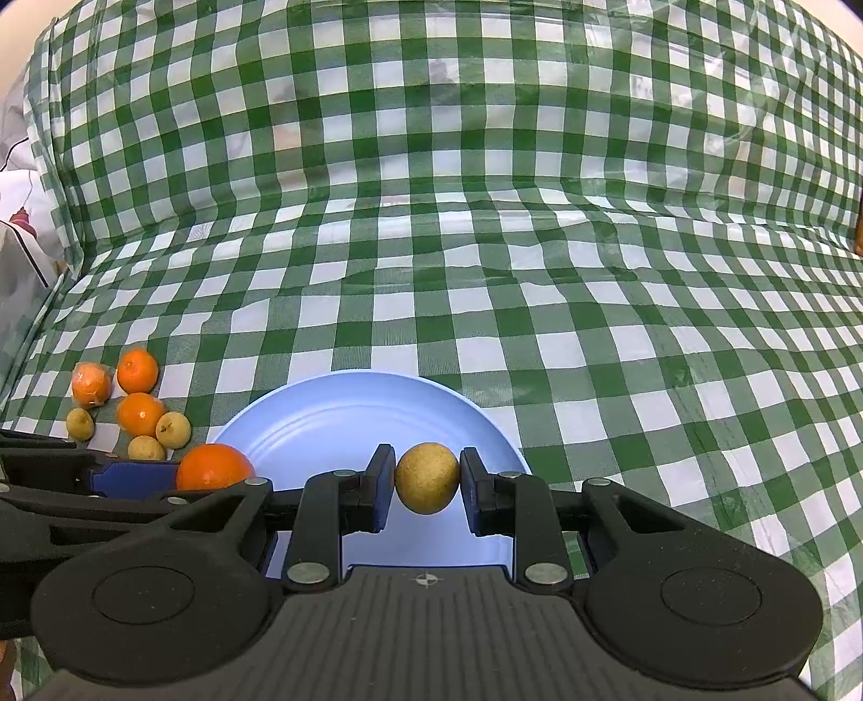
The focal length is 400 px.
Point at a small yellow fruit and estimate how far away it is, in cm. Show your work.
Location: (427, 478)
Edges: (425, 442), (429, 514)
Apparent size = sqrt((429 - 425)^2 + (514 - 442)^2) = 72 px
True size ≈ 2.5 cm
Depth = focal length * true size / apparent size = 400 * 2.5 / 72 = 13.9 cm
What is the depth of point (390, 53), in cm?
35.2
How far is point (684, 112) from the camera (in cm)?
37.2
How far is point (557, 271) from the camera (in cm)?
35.1
